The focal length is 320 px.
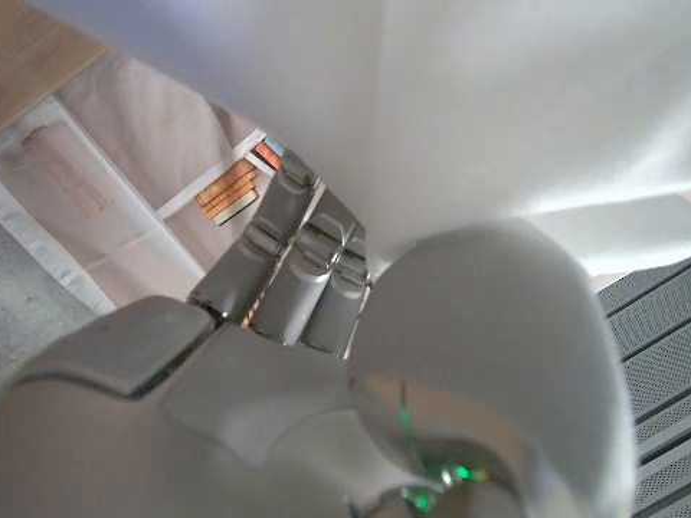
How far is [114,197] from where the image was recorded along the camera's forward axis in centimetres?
53.6

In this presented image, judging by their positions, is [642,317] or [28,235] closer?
[28,235]

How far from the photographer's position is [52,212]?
1.714 ft

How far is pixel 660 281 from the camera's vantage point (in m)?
1.348

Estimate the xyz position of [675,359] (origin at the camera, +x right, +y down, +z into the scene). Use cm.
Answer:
(115.9, 32.6, 112.7)

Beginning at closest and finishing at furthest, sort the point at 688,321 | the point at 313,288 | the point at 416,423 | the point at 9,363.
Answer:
the point at 416,423 < the point at 313,288 < the point at 9,363 < the point at 688,321

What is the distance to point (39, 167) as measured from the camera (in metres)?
0.506

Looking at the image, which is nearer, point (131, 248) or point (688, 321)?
point (131, 248)

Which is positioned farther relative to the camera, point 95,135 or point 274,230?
point 95,135

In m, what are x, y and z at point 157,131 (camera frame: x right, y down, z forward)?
(-0.302, -0.188, 0.515)

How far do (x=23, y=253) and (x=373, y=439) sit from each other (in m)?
0.830

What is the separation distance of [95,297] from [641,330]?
5.763 feet

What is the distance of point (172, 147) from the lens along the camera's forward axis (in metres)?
0.527

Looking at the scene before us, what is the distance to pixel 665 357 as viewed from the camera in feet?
3.764

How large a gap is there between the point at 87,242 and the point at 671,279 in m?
1.950

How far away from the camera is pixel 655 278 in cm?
136.5

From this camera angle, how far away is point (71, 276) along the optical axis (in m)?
0.524

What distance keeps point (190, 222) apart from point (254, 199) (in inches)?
4.87

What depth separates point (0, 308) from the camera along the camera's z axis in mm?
518

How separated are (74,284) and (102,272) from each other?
4.3 cm

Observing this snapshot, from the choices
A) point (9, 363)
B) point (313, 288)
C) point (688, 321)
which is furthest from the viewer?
point (688, 321)

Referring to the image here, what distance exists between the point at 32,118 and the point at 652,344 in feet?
6.016

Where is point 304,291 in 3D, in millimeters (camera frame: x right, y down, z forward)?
(-13, 10, 103)
